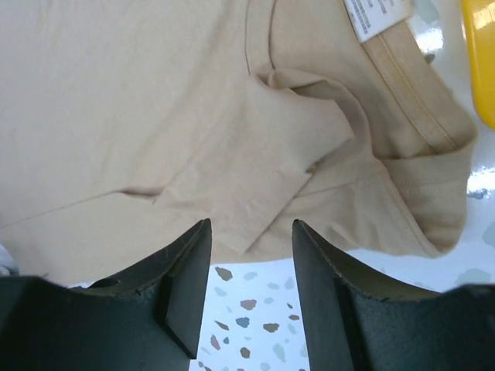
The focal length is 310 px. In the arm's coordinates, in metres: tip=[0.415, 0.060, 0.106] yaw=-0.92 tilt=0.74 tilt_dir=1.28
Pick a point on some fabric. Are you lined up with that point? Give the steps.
Fabric: pixel (157, 116)
Where the gripper would land if lowered vertically: (310, 181)
Gap right in the image ≈ -0.144 m
Gap up in the image ≈ 0.044 m
Image right, in the arm's axes = (cos(yaw), sin(yaw)) = (cos(-0.92), sin(-0.92)) = (0.606, -0.796)
Image up, in the arm's axes = (-sin(yaw), cos(yaw)) = (0.796, 0.606)
Move = gap right × image right + gap up × image up = -0.144 × (0.606, -0.796) + 0.044 × (0.796, 0.606) = (-0.052, 0.141) m
New position = tip + move = (0.415, 0.060) + (-0.052, 0.141) = (0.363, 0.201) m
Length of the move = √((-0.052)² + 0.141²) = 0.150 m
Lined up (within 0.02 m)? 0.150 ≥ 0.02, so no
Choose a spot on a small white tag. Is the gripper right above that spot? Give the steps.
Small white tag: pixel (372, 15)
Where the gripper would land if lowered vertically: (310, 181)
Gap right in the image ≈ 0.034 m
Gap up in the image ≈ 0.106 m
Image right, in the arm's axes = (cos(yaw), sin(yaw)) = (cos(-0.92), sin(-0.92)) = (0.606, -0.796)
Image up, in the arm's axes = (-sin(yaw), cos(yaw)) = (0.796, 0.606)
Move = gap right × image right + gap up × image up = 0.034 × (0.606, -0.796) + 0.106 × (0.796, 0.606) = (0.105, 0.037) m
New position = tip + move = (0.415, 0.060) + (0.105, 0.037) = (0.520, 0.097) m
Length of the move = √(0.105² + 0.037²) = 0.111 m
Lined up (within 0.02 m)? 0.111 ≥ 0.02, so no
